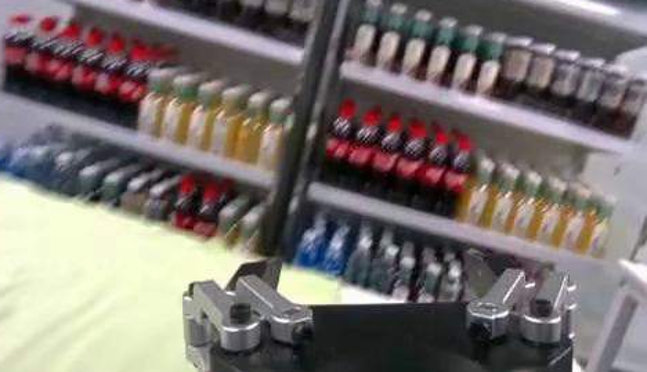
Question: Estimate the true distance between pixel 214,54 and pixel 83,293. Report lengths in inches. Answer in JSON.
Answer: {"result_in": 36.6}

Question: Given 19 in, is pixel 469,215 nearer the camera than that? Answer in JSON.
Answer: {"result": false}

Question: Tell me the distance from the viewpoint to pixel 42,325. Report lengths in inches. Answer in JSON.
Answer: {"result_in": 13.8}

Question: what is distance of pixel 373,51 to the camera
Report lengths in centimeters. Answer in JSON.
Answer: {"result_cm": 110.9}

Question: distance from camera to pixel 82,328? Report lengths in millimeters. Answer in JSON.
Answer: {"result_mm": 355}

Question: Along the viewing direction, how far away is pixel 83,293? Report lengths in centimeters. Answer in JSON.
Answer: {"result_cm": 39.1}

